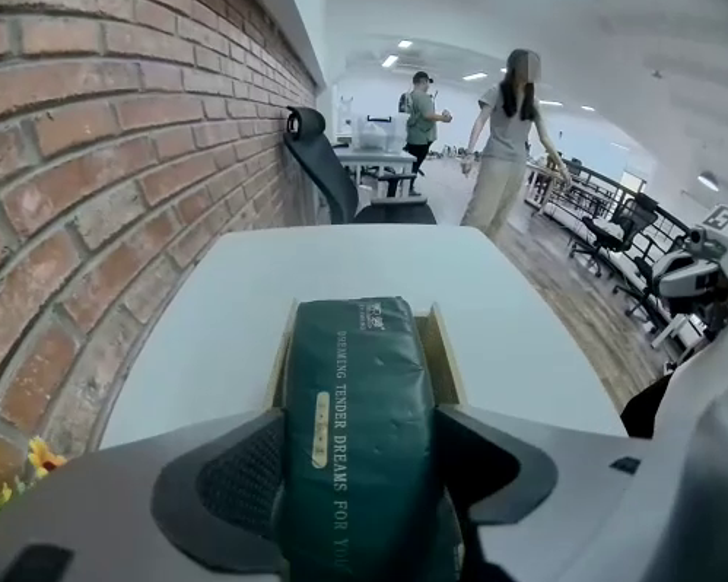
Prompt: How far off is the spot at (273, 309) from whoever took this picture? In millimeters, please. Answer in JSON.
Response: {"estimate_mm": 272}

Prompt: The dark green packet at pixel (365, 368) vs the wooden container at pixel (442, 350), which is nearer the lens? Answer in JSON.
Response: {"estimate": "dark green packet"}

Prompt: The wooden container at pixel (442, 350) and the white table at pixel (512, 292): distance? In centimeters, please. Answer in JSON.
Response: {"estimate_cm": 25.6}

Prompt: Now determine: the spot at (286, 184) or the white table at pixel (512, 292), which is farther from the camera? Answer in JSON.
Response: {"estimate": "spot at (286, 184)"}

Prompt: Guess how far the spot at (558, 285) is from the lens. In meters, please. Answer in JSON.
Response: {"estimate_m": 1.618}

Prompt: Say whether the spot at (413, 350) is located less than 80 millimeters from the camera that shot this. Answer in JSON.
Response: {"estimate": false}

